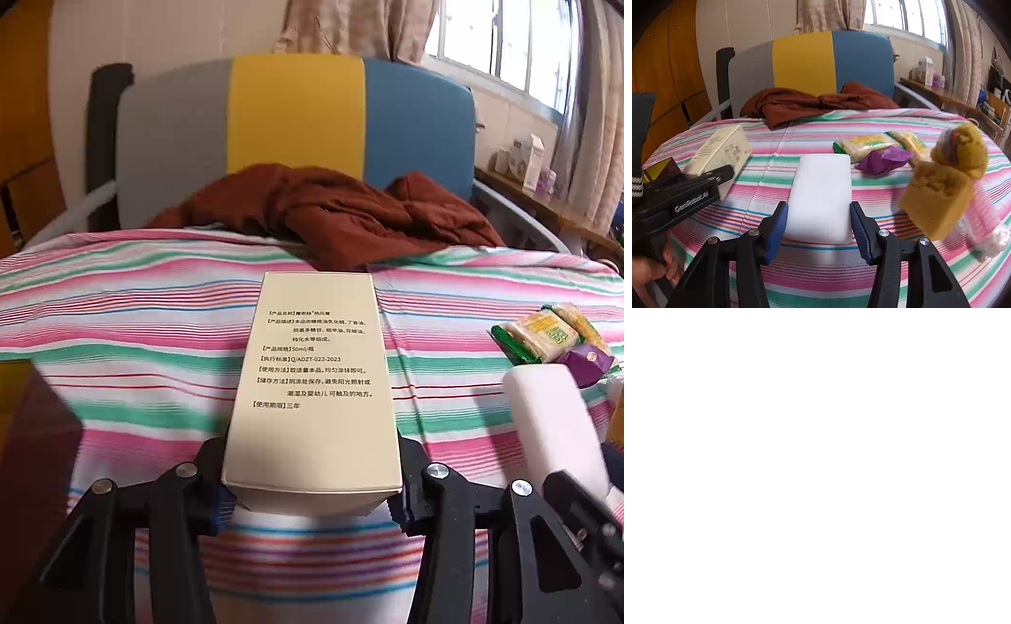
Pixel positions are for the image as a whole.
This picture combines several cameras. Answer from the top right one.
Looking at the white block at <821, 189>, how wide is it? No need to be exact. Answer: 6 cm
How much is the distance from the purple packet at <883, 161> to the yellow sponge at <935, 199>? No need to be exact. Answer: 8 cm
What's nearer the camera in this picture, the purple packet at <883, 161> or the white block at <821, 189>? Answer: the white block
